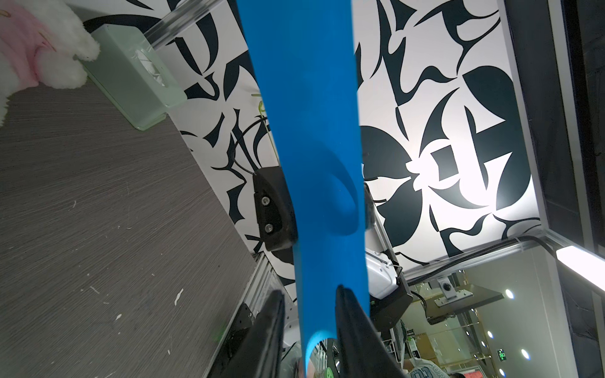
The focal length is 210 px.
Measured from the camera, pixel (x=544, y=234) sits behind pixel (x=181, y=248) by 14.8 centimeters.
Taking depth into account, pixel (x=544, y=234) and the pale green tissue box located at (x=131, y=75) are 121.3 centimeters apart.
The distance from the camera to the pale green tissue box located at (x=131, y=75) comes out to 46.8 centimeters.
